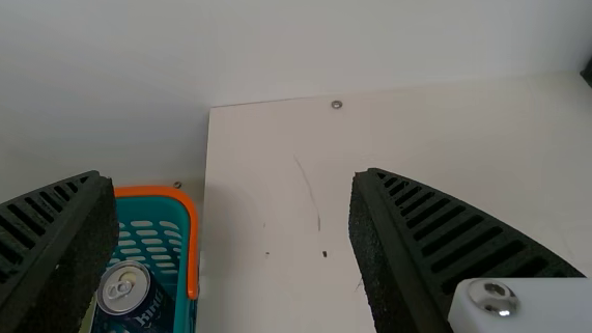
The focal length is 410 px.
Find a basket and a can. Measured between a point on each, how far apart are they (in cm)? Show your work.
Basket: pixel (158, 218), depth ≈ 44.7 cm
Can: pixel (132, 297), depth ≈ 39.0 cm
Difference in the image plane ≈ 6.7 cm
Depth difference = 44.7 − 39.0 = 5.7 cm
Total distance = √(difference in the image plane² + depth difference²) = √(6.7² + 5.7²) = 8.8 cm
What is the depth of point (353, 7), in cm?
44.4
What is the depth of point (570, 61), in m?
0.503
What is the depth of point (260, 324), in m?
0.371
